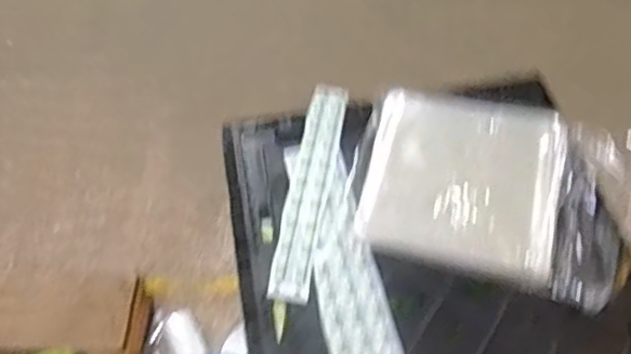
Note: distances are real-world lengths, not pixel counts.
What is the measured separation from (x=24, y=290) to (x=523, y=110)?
1193mm

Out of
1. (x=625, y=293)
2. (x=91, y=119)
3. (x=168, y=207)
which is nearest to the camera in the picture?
(x=625, y=293)

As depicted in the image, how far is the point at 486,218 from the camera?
2.078ft

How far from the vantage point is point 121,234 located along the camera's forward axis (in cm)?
165.7

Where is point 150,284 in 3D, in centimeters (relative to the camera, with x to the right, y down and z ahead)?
(-41.1, 26.8, 157.9)

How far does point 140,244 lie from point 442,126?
3.730 ft

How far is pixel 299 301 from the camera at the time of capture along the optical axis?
0.621 metres

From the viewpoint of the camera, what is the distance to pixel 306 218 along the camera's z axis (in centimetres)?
66.4

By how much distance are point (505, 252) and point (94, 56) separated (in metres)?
1.730

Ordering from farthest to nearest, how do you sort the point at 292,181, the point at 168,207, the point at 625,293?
the point at 168,207, the point at 292,181, the point at 625,293

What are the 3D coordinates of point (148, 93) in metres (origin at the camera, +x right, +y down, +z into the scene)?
(-0.510, -0.255, 1.930)

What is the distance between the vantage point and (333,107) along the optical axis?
0.755 meters

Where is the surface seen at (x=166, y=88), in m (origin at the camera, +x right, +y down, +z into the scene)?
(-0.454, -0.270, 1.920)

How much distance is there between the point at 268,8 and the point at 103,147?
2.218 feet

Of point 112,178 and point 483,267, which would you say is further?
point 112,178

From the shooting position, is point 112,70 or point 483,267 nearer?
point 483,267

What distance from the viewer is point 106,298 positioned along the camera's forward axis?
4.611 ft

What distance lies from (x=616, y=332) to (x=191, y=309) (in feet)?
3.729

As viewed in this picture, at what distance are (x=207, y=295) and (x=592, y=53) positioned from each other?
4.398 feet

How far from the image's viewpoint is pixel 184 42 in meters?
2.001

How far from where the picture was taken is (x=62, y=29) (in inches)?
84.17

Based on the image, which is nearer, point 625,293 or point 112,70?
point 625,293

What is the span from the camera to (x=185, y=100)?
187.6 cm
